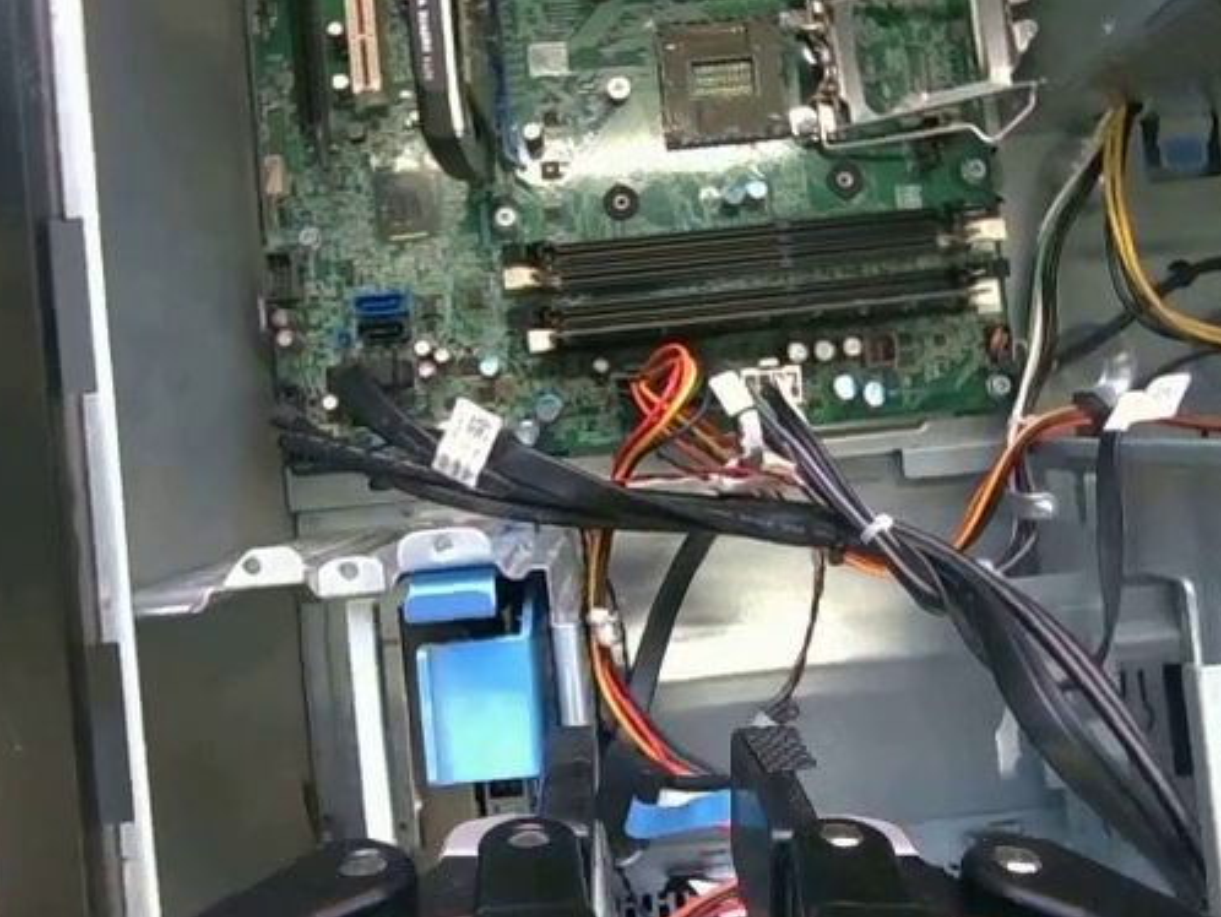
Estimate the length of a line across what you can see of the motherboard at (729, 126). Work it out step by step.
Physical size ~ 24.0 cm
Opposite edges: (258, 126), (986, 126)
Size in pixels = 986 - 258 = 728 px
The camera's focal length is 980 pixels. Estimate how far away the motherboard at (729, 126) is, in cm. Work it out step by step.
Distance from the camera = focal length * physical size / size in pixels = 980 * 24.0 / 728 = 32.3 cm
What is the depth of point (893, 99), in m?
0.322
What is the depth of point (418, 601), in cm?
17.7
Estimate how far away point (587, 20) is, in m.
0.327
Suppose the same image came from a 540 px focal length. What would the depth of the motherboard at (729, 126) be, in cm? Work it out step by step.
Distance from the camera = focal length * physical size / size in pixels = 540 * 24.0 / 728 = 17.8 cm
